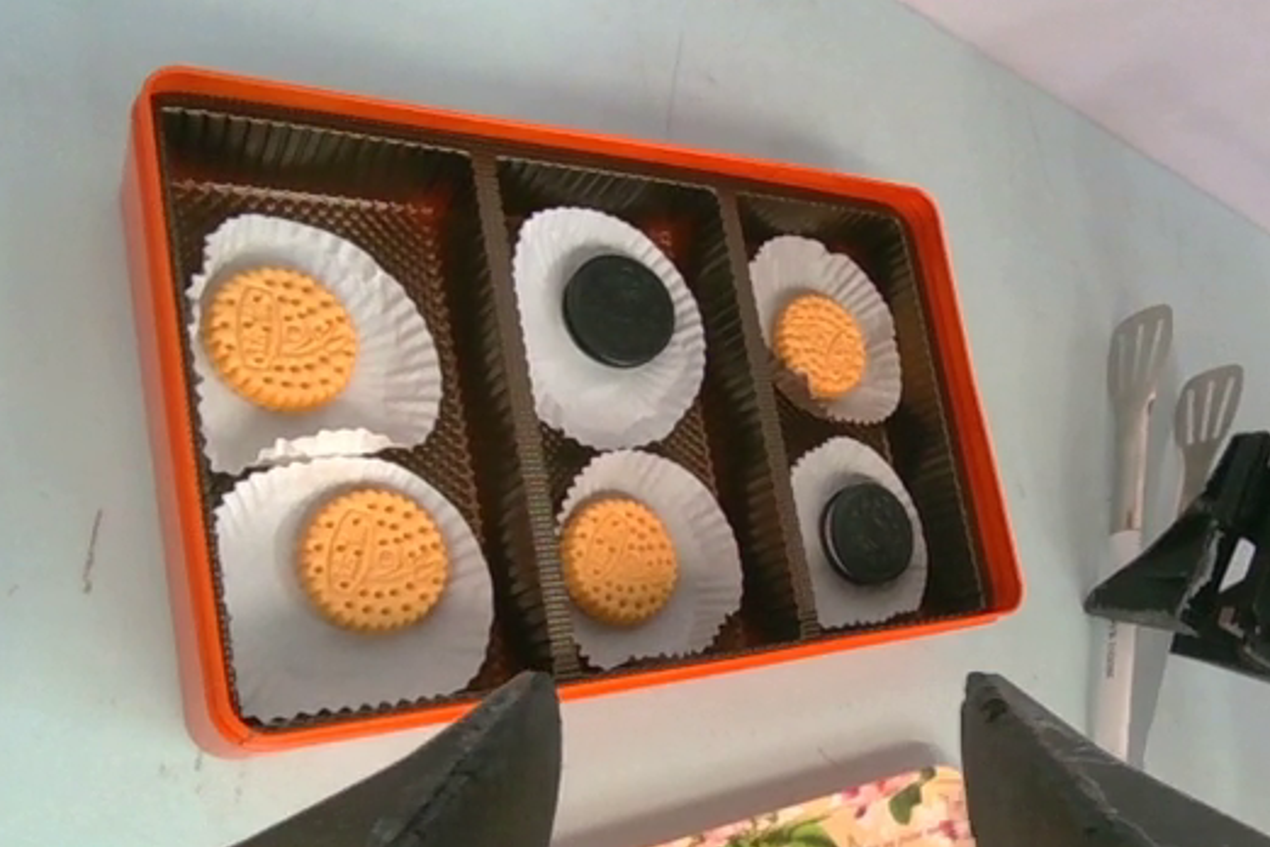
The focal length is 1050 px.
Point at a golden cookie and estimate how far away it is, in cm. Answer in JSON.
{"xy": [281, 337], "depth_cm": 34.4}
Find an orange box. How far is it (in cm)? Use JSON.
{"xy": [266, 142], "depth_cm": 33.5}
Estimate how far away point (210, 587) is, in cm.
28.1
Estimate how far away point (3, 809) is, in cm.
28.9
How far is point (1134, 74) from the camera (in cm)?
63.0
